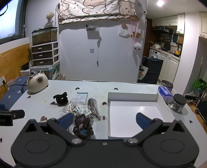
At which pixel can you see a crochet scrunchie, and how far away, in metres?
(82,127), 0.314 metres

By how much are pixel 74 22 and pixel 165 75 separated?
2.313 metres

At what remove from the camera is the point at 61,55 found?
1185 millimetres

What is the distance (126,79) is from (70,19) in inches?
44.36

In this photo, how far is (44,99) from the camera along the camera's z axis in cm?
49.1

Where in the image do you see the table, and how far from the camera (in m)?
(90, 85), 0.664 m

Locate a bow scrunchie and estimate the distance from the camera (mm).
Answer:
(60,98), 468 mm

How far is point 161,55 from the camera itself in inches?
87.70

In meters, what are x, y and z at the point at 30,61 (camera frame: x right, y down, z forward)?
(-1.087, -0.405, 1.035)

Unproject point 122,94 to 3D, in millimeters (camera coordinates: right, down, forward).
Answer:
(91, 25, 519)

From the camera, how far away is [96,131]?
361mm

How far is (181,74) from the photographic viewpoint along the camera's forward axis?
147.6cm

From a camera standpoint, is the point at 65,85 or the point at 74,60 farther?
the point at 74,60

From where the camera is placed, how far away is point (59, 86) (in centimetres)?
63.4

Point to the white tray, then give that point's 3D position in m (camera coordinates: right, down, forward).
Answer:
(133,96), at (0.158, 0.037, 0.525)

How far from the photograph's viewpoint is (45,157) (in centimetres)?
3.5

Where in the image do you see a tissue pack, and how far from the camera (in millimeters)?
(164, 92), 531 millimeters

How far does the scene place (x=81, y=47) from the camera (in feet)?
3.748

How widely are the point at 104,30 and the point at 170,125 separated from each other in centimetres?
122.7

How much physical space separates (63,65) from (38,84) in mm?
809

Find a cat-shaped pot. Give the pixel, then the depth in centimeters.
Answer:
(37, 82), 52.3 centimeters

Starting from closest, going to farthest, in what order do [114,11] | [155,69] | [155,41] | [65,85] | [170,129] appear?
[170,129] → [65,85] → [114,11] → [155,69] → [155,41]

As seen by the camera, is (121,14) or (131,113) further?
(121,14)
